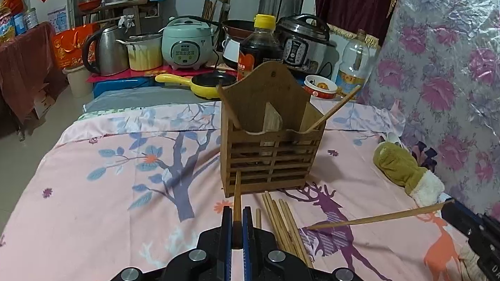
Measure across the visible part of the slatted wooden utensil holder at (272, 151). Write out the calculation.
Physical size ≈ 20.0 cm
Opposite edges: (272, 190), (274, 62)
Apparent size = sqrt((274 - 272)^2 + (190 - 62)^2) = 128 px
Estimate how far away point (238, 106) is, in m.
0.318
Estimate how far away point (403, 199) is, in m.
0.359
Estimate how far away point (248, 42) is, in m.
0.308
